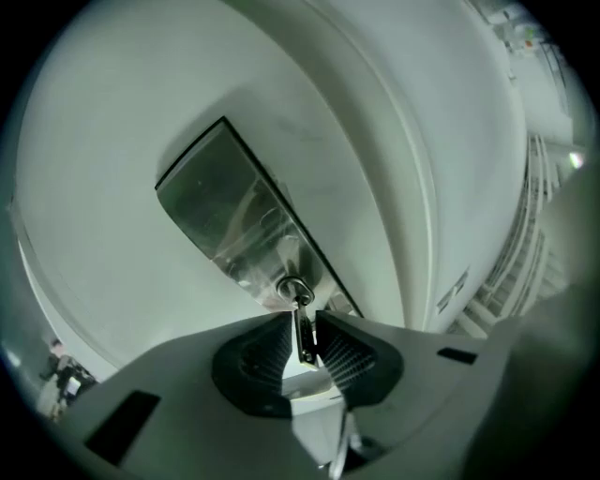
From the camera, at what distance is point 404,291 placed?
200 millimetres

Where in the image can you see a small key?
(304,338)

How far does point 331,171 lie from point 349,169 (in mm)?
13

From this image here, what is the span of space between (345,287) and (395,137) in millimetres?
157

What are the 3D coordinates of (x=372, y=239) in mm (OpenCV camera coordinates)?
(59, -1, 110)

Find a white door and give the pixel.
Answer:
(103,159)

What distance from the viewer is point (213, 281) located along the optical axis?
11.2cm

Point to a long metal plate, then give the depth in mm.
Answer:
[219, 212], 79 mm

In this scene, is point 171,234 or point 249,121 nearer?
point 249,121

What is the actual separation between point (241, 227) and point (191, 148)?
5.7 cm

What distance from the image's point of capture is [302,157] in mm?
77

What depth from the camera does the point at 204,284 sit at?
4.38 inches

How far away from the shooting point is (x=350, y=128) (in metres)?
0.098

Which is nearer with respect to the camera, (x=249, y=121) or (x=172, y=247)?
(x=249, y=121)

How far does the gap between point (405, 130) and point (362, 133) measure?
0.059 metres

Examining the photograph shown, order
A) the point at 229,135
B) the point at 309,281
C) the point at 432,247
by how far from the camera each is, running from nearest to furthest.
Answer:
the point at 229,135, the point at 309,281, the point at 432,247

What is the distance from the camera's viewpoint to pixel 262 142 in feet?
0.230

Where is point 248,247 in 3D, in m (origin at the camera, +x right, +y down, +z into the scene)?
(-0.036, 0.004, 0.092)

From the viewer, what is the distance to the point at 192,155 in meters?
0.062

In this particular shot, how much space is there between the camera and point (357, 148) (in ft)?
0.346
